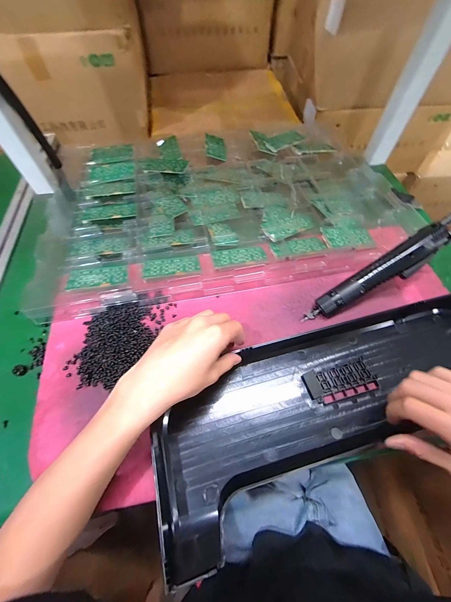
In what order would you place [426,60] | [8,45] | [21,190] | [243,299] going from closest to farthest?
[243,299] < [426,60] < [21,190] < [8,45]

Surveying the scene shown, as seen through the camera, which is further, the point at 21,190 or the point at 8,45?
the point at 8,45

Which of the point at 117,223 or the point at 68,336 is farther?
the point at 117,223

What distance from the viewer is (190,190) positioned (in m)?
0.500

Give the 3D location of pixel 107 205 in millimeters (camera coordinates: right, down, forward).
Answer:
(-224, -182, 475)

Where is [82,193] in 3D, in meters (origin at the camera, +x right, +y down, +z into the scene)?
(-0.285, -0.212, 0.495)

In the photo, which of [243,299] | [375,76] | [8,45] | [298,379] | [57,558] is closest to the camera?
[57,558]

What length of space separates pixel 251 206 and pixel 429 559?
3.043ft

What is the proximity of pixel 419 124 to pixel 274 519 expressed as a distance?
1.407m

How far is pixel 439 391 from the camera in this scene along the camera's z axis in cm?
23.7

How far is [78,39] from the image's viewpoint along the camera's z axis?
0.657 metres

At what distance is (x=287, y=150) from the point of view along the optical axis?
574mm

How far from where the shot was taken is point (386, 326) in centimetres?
37.0

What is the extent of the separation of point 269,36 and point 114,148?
1.100 m

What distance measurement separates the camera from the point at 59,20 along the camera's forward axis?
0.633m

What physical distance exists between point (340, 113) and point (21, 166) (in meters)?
1.032

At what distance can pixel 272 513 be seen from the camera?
1.261ft

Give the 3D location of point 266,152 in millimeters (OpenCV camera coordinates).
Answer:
(95, -342, 575)

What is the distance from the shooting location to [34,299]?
374 mm

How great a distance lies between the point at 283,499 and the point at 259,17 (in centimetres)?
164.3

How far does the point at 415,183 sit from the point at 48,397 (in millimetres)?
1534

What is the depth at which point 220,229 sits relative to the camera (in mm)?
467

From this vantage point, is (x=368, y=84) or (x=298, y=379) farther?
(x=368, y=84)
